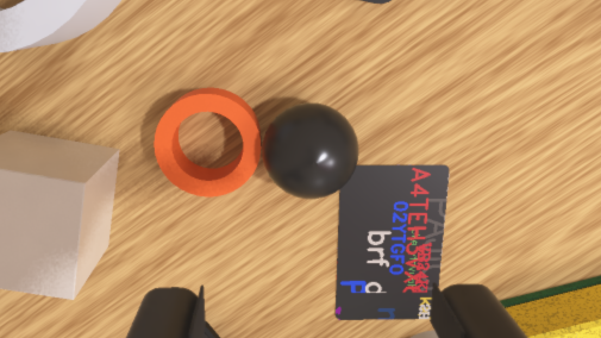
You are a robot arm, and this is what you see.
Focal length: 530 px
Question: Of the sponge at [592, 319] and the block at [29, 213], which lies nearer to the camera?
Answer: block

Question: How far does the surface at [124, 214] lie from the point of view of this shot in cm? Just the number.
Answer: 25.9

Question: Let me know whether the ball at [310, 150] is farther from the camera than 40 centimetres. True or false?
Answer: False

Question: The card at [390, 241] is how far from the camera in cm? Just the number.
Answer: 27.3

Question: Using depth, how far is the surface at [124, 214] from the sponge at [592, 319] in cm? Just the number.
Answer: 23.0

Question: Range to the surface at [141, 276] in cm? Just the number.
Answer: 27.0

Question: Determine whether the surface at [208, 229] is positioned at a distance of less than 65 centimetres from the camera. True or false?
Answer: True

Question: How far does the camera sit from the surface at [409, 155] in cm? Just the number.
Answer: 26.1

